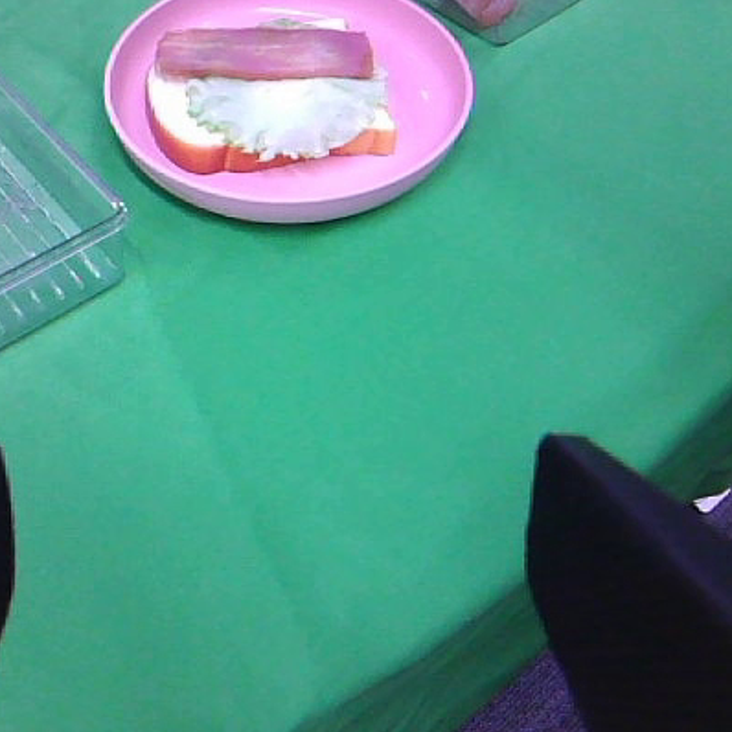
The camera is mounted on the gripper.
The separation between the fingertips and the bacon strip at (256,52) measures 44 cm.
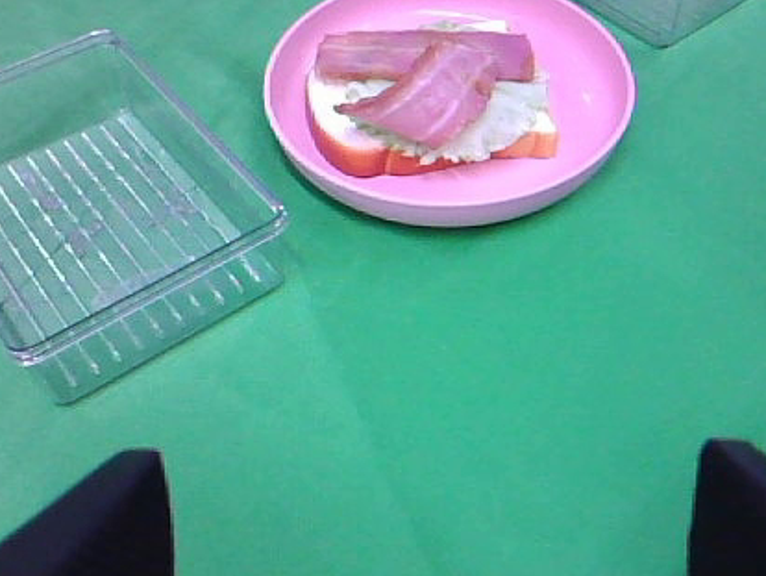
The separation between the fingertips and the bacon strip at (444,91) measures 40 cm.
